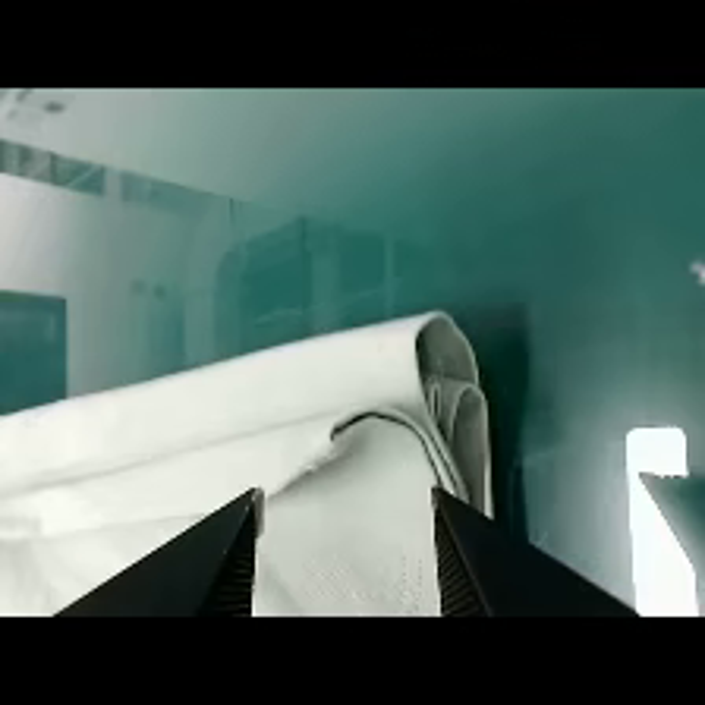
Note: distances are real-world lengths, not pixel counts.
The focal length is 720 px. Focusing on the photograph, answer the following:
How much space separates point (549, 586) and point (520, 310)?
0.121m

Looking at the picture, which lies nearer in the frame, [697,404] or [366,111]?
[697,404]

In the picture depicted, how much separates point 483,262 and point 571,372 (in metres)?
0.046

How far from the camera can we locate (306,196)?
28.0 centimetres

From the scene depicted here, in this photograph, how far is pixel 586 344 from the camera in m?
0.199

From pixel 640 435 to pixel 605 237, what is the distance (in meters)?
0.055

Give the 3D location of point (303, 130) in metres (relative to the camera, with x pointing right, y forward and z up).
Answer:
(-0.001, 0.280, 0.102)

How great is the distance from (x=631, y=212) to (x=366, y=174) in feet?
0.315

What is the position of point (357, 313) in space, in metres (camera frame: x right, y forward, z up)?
(0.019, 0.262, 0.029)

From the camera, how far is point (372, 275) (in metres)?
0.257

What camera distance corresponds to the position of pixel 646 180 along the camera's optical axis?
0.627ft

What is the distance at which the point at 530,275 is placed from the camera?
213 mm

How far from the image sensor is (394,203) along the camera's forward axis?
250 millimetres

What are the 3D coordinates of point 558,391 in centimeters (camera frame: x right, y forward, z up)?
(7.2, 20.5, 0.0)

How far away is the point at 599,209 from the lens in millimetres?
199

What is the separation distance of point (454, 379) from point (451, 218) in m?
0.056

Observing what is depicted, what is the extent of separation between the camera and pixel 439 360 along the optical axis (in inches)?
8.42

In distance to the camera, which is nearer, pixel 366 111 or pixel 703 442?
pixel 703 442

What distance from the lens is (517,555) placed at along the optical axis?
122mm

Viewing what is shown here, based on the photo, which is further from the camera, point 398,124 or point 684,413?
point 398,124

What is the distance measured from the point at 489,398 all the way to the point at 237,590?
11.1 centimetres
